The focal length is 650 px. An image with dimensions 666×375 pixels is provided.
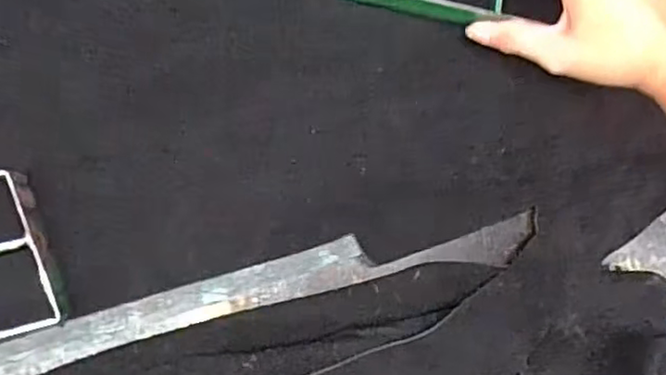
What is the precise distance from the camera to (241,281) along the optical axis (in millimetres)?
462

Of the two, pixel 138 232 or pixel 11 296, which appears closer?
pixel 11 296

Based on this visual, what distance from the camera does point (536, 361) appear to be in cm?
46.1

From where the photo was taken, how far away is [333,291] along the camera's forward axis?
482 mm

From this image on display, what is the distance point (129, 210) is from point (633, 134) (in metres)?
0.38

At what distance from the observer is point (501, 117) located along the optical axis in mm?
480

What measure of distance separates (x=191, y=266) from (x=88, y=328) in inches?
3.20

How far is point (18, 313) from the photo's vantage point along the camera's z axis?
0.42m

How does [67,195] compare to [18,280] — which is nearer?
[18,280]

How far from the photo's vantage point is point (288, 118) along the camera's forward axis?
18.11 inches

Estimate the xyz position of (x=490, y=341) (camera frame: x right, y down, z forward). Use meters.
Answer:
(0.113, 0.111, 0.458)

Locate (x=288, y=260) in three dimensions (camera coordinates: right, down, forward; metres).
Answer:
(-0.032, 0.053, 0.466)

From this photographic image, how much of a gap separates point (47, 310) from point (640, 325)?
1.315 feet

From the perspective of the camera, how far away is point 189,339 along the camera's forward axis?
18.21 inches

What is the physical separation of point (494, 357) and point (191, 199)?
0.24 meters

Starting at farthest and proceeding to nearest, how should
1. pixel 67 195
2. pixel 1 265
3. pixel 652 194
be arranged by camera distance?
pixel 652 194, pixel 67 195, pixel 1 265

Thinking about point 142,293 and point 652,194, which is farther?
point 652,194

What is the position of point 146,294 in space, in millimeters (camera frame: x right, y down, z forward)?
(-129, 75, 451)

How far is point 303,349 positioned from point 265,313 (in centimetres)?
5.2

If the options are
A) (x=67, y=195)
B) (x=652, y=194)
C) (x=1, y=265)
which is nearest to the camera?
(x=1, y=265)

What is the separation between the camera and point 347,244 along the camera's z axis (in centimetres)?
47.0

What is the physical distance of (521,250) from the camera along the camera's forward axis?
49.3cm
